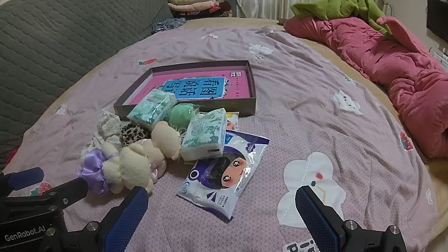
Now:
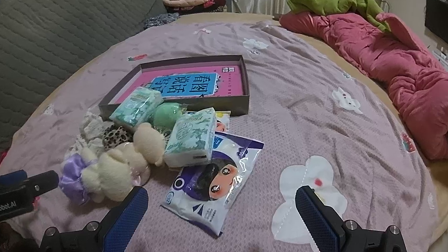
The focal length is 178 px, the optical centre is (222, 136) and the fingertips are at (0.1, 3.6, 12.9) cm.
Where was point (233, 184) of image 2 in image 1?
[242, 174]
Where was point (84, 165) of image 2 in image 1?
[105, 158]
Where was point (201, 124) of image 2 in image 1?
[214, 122]
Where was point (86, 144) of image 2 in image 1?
[103, 141]
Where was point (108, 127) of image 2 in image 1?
[125, 125]
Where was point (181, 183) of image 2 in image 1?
[196, 174]
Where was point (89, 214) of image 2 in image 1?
[106, 204]
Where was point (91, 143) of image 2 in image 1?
[109, 139]
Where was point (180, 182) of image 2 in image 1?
[195, 173]
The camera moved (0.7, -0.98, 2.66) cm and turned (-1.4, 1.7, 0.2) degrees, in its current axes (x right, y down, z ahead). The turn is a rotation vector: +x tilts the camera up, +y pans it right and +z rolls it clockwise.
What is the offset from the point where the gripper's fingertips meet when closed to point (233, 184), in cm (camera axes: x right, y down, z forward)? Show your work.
Same point in image 1: (242, 174)
Lens distortion: small
With the camera's turn undone = (242, 174) rotated by (1.4, -1.7, -0.2) degrees = (237, 169)
Parallax in y = 169 − 184 = -15 px
Pixels from centre = 169 − 136 = 33 px
Depth = (focal length × move down − pixels from centre × move ahead) / parallax = (178 × (-0.98) − 33 × 2.66) / (-15) = (-174.44 − 87.78) / (-15) = -262.22 / (-15) = 17.5 cm
Right of the camera ≈ 1.1 cm
Down from the camera ≈ 4.9 cm
From the fingertips = (right, down, depth) − fingertips = (1.1, 4.9, 17.5) − (0.1, 3.6, 12.9) = (1.0, 1.3, 4.6) cm
Between the fingers? no
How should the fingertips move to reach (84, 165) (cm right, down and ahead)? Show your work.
Same point in image 1: (105, 158)
Lens distortion: too large to triangulate
Depth ≈ 16.0 cm
Right of the camera ≈ -16.4 cm
Down from the camera ≈ 3.4 cm
From the fingertips = (right, down, depth) − fingertips = (-16.4, 3.4, 16.0) − (0.1, 3.6, 12.9) = (-16.5, -0.2, 3.1) cm
Between the fingers? no
